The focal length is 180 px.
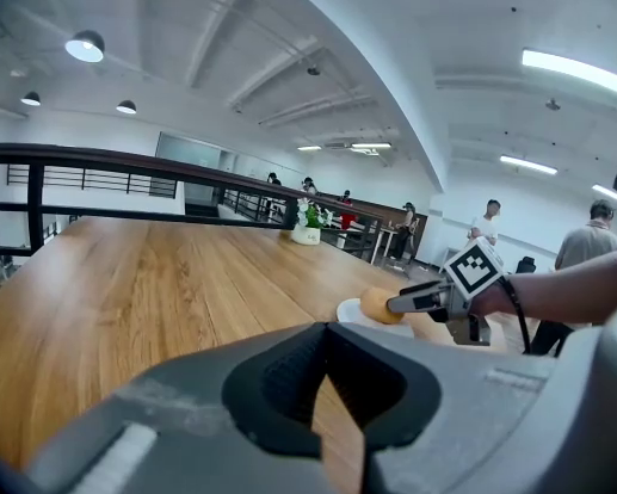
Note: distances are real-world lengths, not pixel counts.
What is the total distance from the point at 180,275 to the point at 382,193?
542.3 centimetres

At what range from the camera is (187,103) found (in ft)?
12.764

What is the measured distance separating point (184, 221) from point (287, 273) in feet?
1.686

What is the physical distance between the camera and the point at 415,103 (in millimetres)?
1576

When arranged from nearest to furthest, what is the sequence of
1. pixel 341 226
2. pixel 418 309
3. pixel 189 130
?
pixel 418 309
pixel 341 226
pixel 189 130

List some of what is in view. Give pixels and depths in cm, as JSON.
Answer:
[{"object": "bun", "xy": [377, 304], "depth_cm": 32.3}]

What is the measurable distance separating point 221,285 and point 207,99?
265.99 inches

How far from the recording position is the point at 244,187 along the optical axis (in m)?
0.802

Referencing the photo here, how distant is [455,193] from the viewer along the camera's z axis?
3.607 metres

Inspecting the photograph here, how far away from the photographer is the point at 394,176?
464.5 centimetres

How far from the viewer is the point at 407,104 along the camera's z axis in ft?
4.760

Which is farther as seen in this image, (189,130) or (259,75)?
(189,130)

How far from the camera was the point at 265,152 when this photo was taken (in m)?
5.988

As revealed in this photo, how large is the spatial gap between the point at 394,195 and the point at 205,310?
17.617 ft

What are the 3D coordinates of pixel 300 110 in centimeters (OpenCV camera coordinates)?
(-27.7, -384.8, 426.0)

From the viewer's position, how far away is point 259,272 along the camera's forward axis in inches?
16.89

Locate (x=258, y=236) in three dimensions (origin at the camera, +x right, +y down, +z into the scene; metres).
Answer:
(-0.202, -0.039, 0.715)

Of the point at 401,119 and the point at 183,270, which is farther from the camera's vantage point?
the point at 401,119
